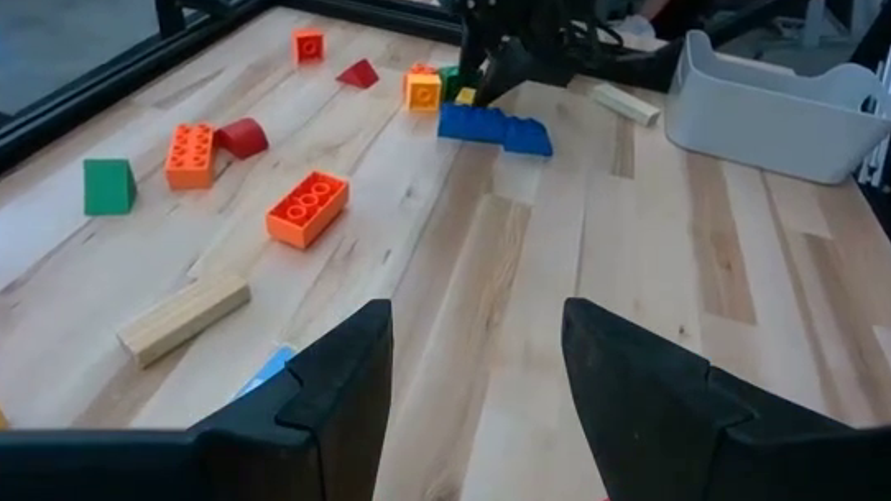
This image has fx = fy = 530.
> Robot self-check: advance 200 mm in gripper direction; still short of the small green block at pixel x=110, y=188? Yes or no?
Yes
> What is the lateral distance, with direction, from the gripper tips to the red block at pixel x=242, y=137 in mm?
left: 171
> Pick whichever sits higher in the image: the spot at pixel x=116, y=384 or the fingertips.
The fingertips
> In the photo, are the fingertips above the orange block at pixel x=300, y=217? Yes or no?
No
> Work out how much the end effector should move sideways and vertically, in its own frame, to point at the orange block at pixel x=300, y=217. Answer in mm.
left: 101 / down: 63
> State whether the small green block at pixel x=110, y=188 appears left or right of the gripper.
left
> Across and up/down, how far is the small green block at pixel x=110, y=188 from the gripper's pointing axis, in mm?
left: 245 / down: 47
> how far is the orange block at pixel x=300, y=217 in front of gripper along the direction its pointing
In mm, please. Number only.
261
